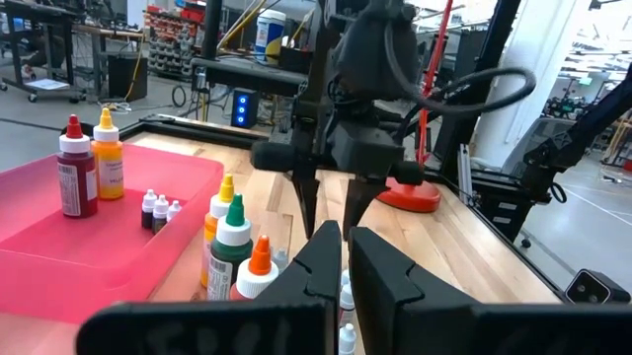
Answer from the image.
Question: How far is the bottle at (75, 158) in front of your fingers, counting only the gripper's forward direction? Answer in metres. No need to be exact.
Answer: 0.26 m

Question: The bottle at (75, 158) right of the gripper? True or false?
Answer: False

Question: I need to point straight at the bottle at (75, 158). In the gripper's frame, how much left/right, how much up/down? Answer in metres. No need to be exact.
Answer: Left: 0.29 m / down: 0.05 m

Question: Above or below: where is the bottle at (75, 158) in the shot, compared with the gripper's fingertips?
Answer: Above

